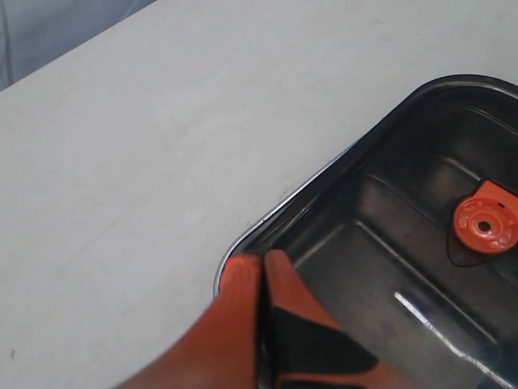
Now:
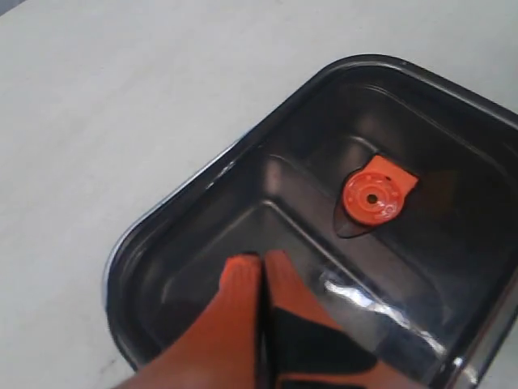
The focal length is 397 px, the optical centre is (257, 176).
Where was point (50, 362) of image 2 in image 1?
[137, 347]
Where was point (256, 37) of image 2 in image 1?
[349, 52]
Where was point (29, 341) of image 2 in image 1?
[120, 324]
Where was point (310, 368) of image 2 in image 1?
on the gripper
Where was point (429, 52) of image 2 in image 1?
out of view
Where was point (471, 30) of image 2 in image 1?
out of view
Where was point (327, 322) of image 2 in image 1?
on the gripper
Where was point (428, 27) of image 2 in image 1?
out of view
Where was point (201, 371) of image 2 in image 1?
on the gripper
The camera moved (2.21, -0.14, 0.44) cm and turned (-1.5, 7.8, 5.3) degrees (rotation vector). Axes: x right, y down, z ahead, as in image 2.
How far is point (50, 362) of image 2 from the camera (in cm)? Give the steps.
Match in image 1: (137, 347)
Lens distortion: small
With the camera's turn undone = (137, 347) rotated by (1.5, -7.8, -5.3) degrees = (94, 356)
Parallax in x = 94 − 50 = 44 px
Pixels from centre = 94 − 257 = -163 px
Depth = (focal length × move right − pixels from centre × move ahead) ÷ parallax = (397 × 2.21 − (-163) × 0.44) ÷ 44 = (877.37 − (-71.72)) ÷ 44 = 949.09 ÷ 44 = 21.6 cm
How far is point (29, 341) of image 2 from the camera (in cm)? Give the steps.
Match in image 1: (120, 324)
Lens distortion: small
With the camera's turn undone = (120, 324) rotated by (1.5, -7.8, -5.3) degrees = (73, 335)
Parallax in x = 73 − 29 = 44 px
Pixels from centre = 73 − 257 = -184 px
Depth = (focal length × move right − pixels from centre × move ahead) ÷ parallax = (397 × 2.21 − (-184) × 0.44) ÷ 44 = (877.37 − (-80.96)) ÷ 44 = 958.33 ÷ 44 = 21.8 cm
